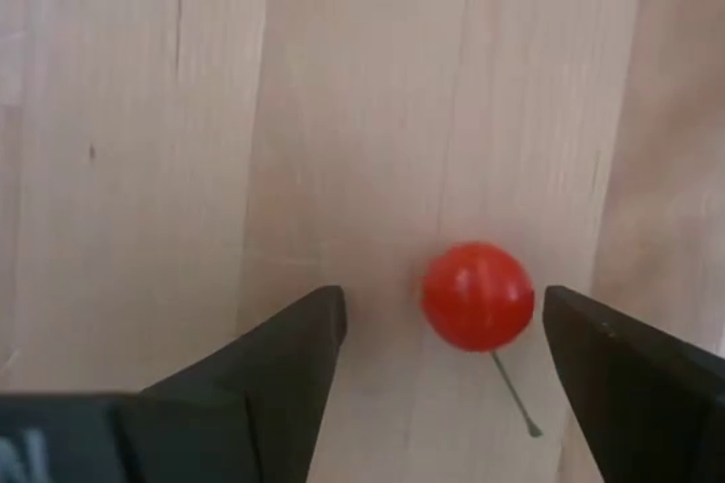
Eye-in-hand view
How far would the fingers have to move in a straight line to touch the small red cherry at (475, 295)?

About 1.8cm

